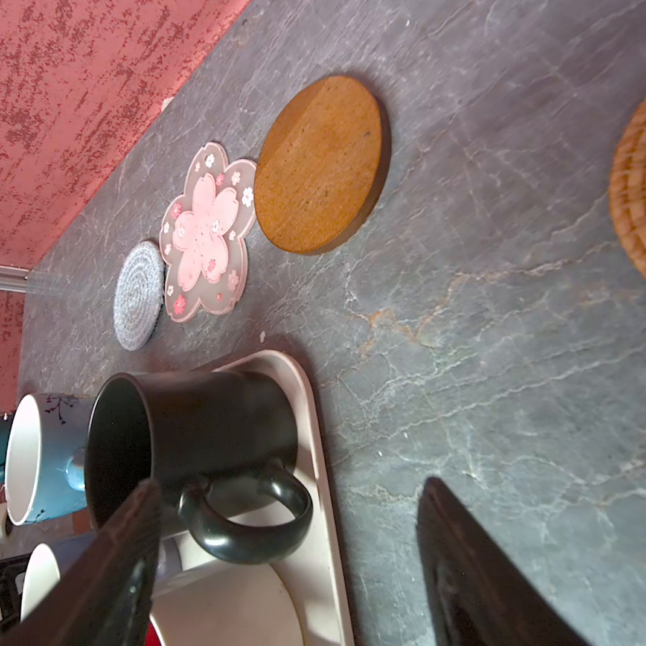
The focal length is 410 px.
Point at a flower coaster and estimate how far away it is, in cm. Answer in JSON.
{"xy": [208, 219], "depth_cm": 35.8}
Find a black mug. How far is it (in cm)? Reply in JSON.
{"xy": [200, 430], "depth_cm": 20.5}
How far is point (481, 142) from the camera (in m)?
0.198
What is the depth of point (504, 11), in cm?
19.9
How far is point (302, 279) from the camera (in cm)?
27.3
